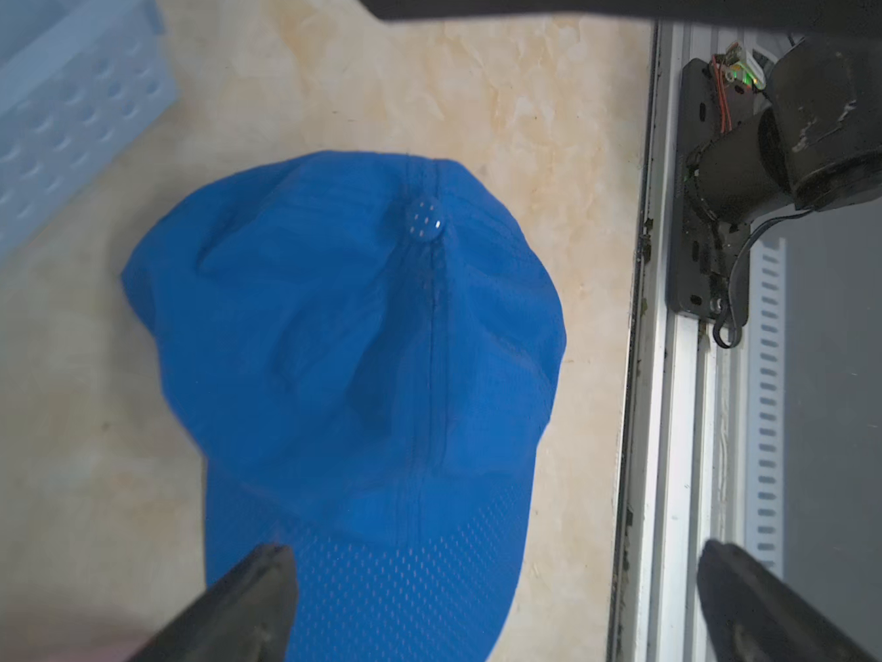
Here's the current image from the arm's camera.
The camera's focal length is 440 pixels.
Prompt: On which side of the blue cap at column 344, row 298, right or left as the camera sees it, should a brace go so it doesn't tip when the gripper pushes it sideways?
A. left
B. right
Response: A.

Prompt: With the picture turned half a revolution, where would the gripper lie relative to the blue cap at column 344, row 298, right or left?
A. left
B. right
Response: A.

